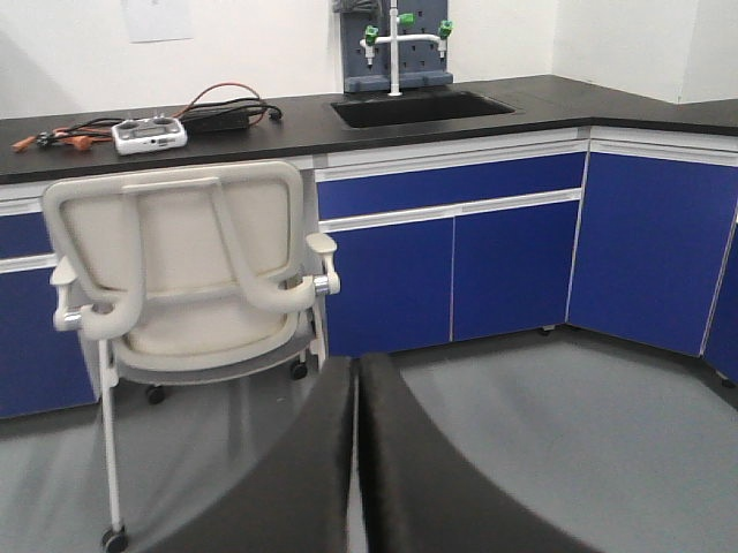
I need to know: is the spot at (202, 184) nearer the camera than the spot at (52, 50) is? Answer: Yes
Give an estimate of the distance between the spot at (37, 304) and the spot at (483, 395). Answer: It comes to 1.23 m.
Where along the depth axis is the spot at (483, 395), counting from the camera? Answer: About 1.65 m from the camera.
